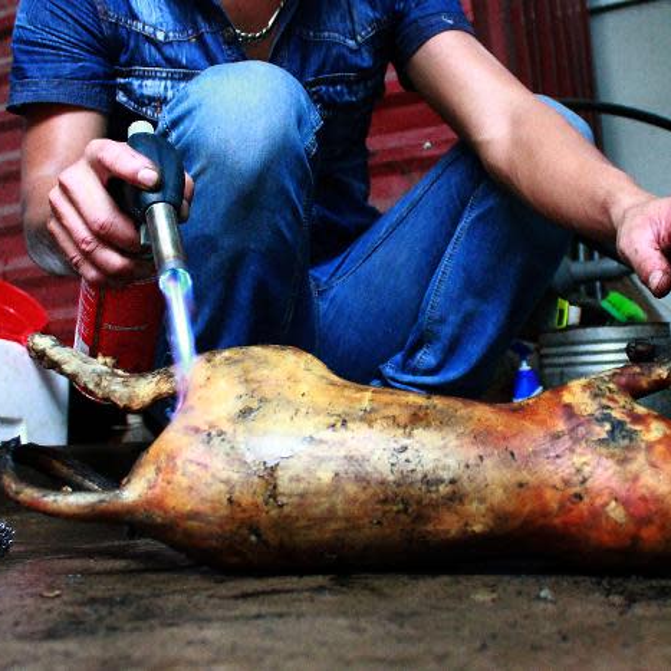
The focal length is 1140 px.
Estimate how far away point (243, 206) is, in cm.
90.4
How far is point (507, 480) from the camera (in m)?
0.669
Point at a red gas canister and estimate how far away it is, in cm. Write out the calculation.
Location: (121, 324)
Edges: (78, 321), (160, 325)
Size in pixels = √((160 − 78)² + (325 − 321)²) = 82 px
Actual size ≈ 6.5 cm
Depth = focal length × actual size / size in pixels = 1140 × 6.5 / 82 = 90.4 cm
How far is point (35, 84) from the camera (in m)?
0.929
